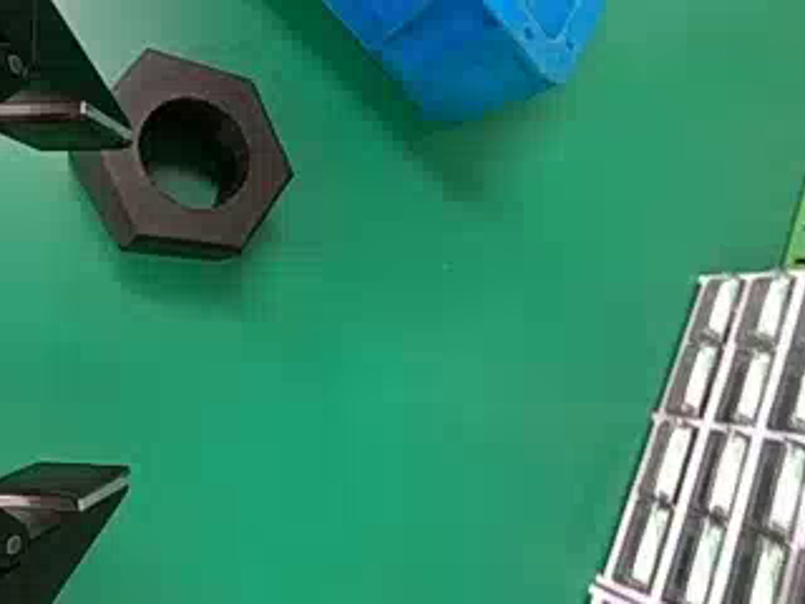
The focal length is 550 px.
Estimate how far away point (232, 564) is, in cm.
30.6
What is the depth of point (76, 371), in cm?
26.5
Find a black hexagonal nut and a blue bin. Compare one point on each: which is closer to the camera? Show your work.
Black hexagonal nut: pixel (174, 94), depth ≈ 24.0 cm
Blue bin: pixel (474, 54), depth ≈ 31.0 cm
Compare the depths: 24.0 < 31.0
Answer: black hexagonal nut
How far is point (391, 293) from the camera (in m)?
0.365
